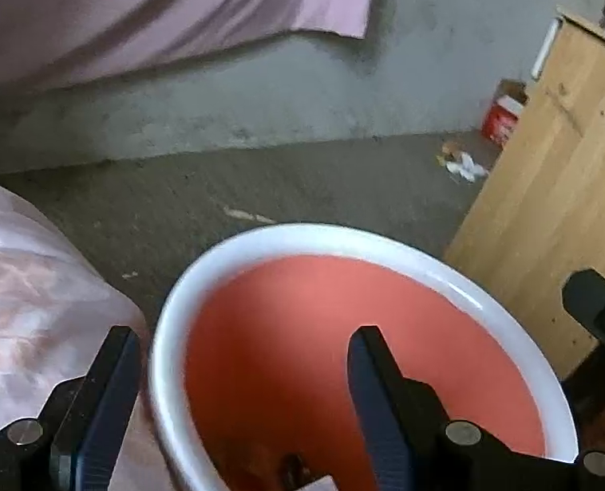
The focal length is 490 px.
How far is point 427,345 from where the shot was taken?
38.9cm

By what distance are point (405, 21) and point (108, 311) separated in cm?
152.7

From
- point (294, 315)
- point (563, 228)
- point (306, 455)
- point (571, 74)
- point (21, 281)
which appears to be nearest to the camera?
point (21, 281)

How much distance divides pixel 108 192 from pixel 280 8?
61.7cm

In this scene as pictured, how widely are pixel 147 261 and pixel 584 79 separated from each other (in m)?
0.924

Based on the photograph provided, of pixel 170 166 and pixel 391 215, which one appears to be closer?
pixel 170 166

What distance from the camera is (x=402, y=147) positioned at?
1.816 meters

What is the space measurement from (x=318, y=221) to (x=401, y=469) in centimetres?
120.0

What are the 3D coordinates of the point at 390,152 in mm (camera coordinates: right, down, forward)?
(324, -332, 1743)

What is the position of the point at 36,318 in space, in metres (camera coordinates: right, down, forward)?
(-0.111, 0.032, 0.183)

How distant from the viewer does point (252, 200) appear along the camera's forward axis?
1.247 meters

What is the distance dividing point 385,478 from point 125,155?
1.208m

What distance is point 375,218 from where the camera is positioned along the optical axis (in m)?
1.376

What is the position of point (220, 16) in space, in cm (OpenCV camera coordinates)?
(-17.5, -51.6, 100.9)

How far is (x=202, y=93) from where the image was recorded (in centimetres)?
119.0

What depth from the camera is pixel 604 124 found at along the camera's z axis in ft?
2.400

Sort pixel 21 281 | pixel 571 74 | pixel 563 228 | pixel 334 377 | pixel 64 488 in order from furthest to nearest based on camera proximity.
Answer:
pixel 563 228, pixel 571 74, pixel 334 377, pixel 21 281, pixel 64 488

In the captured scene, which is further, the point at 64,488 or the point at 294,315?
the point at 294,315

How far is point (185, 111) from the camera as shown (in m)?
1.195

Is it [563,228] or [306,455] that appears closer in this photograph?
[306,455]

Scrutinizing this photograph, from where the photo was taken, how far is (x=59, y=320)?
19.3 centimetres

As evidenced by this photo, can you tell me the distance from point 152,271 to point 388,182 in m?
0.874

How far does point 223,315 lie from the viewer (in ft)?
0.987
